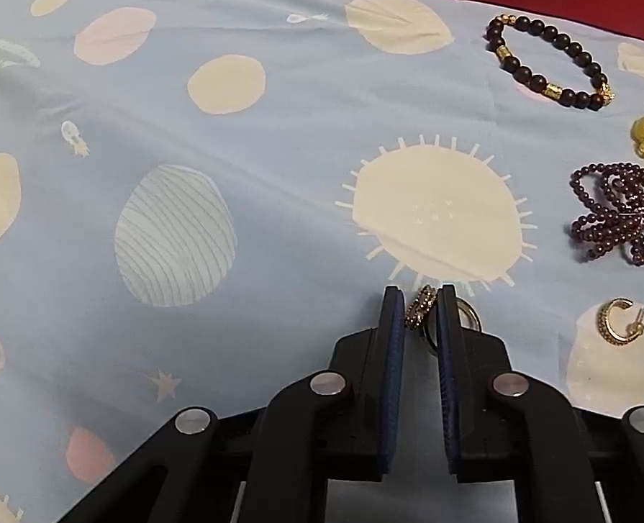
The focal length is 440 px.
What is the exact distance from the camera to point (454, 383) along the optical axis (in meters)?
0.082

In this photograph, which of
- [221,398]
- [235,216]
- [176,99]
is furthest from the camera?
[176,99]

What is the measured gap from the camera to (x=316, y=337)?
13.3 cm

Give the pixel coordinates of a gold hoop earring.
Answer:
(617, 322)

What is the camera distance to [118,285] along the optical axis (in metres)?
0.139

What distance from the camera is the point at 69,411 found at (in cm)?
12.3

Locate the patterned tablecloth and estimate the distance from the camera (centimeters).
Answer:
[131,90], 17.3 centimeters

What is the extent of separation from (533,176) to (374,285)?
0.077 m

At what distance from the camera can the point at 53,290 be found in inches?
5.43

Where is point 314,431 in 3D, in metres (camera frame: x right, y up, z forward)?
(-0.002, -0.030, 0.073)

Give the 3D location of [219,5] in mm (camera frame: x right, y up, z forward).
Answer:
(-58, 124, 193)

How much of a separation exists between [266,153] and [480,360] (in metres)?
0.108

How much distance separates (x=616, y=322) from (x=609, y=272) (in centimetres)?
2.0

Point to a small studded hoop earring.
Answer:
(421,306)

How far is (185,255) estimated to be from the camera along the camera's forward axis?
0.468 feet

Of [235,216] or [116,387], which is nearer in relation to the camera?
[116,387]

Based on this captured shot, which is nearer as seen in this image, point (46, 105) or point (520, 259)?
point (520, 259)

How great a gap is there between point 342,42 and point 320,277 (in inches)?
4.36

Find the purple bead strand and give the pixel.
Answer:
(619, 209)

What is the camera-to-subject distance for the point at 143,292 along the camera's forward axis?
0.453 feet

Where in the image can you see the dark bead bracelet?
[552,60]

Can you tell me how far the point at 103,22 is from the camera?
0.193 m
